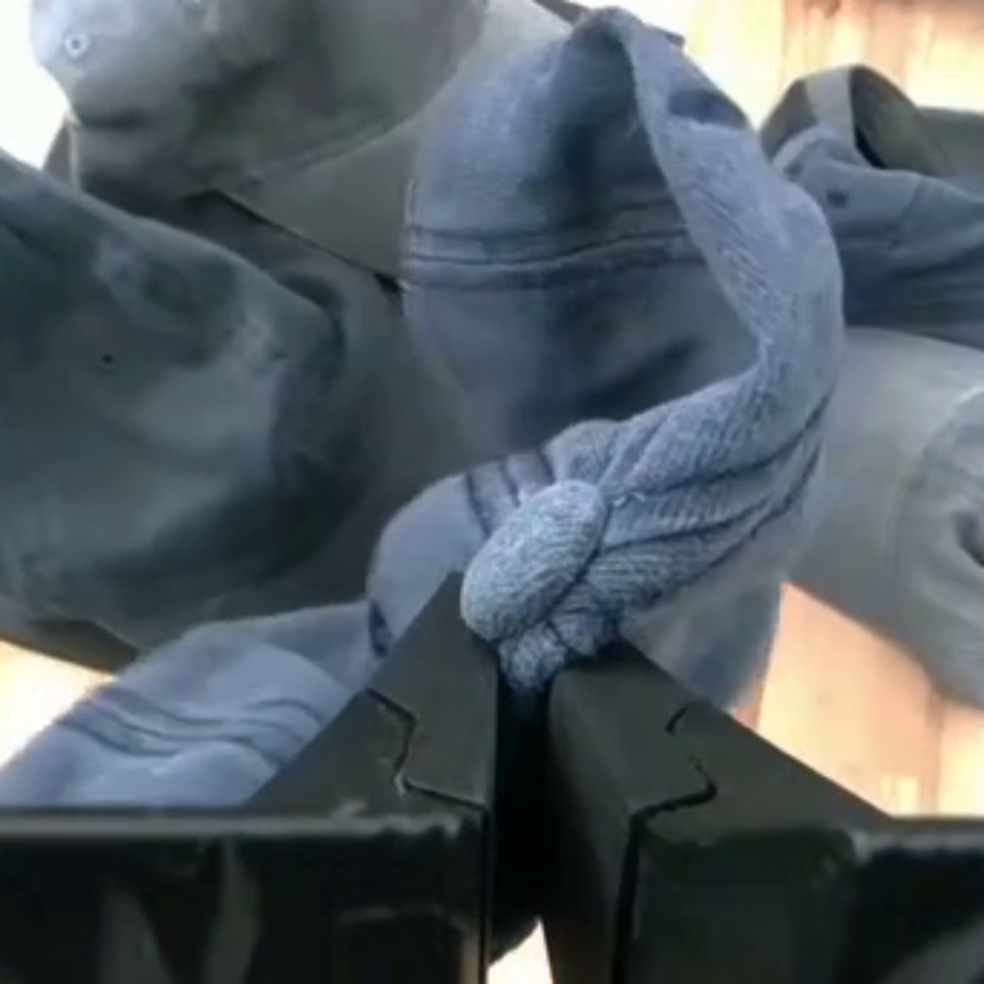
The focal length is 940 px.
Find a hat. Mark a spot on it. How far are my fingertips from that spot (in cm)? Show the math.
Where the fingertips would meet: at (504, 637), depth ≈ 11.0 cm
Hat: at (191, 427), depth ≈ 26.3 cm
Forward = object depth - fingertip depth = 26.3 - 11.0 = 15.3 cm
Right of the fingertips ≈ -7.4 cm
Down from the fingertips ≈ -3.2 cm
Total distance = sqrt(forward^2 + right^2 + down^2) = sqrt(15.3^2 + (-7.4)^2 + (-3.2)^2) = 17.3 cm
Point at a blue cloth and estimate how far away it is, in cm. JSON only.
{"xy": [620, 519], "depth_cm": 9.1}
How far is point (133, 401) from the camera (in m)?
0.262
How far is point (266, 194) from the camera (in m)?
0.315
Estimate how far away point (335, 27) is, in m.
0.283
